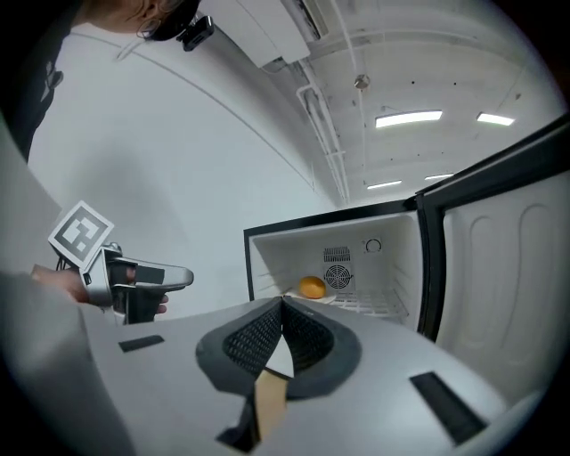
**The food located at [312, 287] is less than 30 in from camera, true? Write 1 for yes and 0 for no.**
1

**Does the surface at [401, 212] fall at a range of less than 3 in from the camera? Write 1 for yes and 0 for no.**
0

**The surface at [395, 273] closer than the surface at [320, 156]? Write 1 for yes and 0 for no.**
1

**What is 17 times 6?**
17 times 6 is 102.

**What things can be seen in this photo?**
A mini fridge, an orange fruit, gripper jaws, a handheld device with a square marker, a person, ceiling lights

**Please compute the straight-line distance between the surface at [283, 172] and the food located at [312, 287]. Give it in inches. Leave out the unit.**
47.3

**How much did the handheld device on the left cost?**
I can't tell its price from the photo.

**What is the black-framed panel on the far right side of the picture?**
An open fridge door

